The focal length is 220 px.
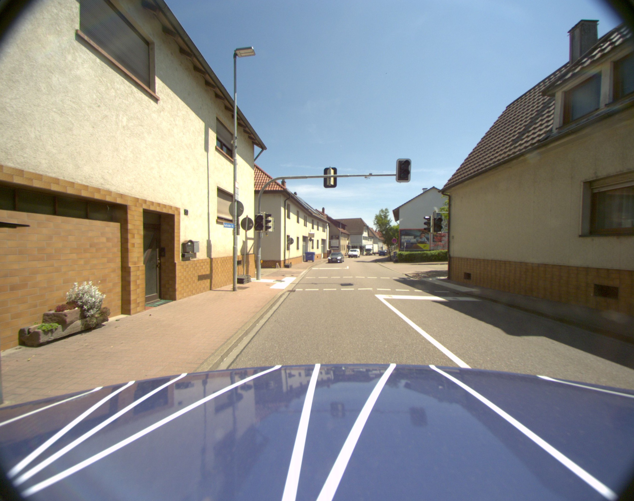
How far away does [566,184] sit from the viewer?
6.02 meters

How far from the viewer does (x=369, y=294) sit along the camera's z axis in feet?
26.3

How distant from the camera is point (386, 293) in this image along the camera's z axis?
26.7 ft

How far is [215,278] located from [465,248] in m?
10.7

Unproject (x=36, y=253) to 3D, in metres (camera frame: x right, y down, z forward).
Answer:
(-4.27, 0.01, 3.37)

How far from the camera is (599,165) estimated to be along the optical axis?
531cm

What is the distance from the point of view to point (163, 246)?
599cm

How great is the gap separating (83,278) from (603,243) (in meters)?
11.1

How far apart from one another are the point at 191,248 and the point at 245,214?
458 centimetres

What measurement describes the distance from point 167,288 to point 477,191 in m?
11.8

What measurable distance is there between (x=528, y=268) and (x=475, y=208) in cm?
342

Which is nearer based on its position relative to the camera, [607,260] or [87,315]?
[87,315]

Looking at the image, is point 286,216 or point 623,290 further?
point 286,216

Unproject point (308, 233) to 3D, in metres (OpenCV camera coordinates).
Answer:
(-1.27, -2.58, 29.49)

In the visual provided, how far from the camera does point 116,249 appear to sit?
15.2ft

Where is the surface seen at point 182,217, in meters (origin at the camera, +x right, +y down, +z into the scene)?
(-3.88, -1.01, 6.36)

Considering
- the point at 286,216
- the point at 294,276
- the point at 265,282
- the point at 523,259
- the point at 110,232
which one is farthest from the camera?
the point at 286,216

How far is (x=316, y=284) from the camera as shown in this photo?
1058cm

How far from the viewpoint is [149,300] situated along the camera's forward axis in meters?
5.99

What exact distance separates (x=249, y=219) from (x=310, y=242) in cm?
1899

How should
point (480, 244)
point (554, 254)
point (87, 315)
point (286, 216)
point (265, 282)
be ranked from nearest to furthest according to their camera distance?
point (87, 315) → point (554, 254) → point (480, 244) → point (265, 282) → point (286, 216)

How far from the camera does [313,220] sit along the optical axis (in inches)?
1268
